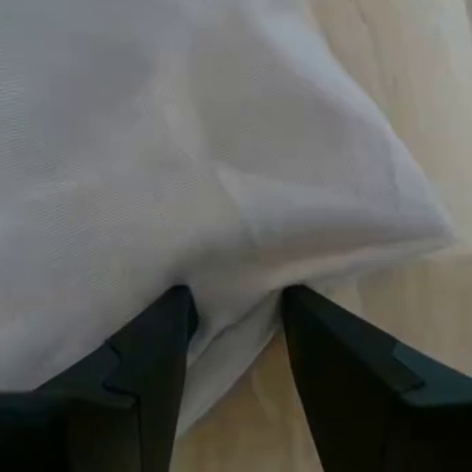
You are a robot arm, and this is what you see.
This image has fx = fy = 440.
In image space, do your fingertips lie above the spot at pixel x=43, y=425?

Yes

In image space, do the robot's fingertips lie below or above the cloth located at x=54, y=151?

Below

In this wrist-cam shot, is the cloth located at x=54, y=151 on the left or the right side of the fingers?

Left

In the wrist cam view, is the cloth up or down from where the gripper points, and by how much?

3.7cm up

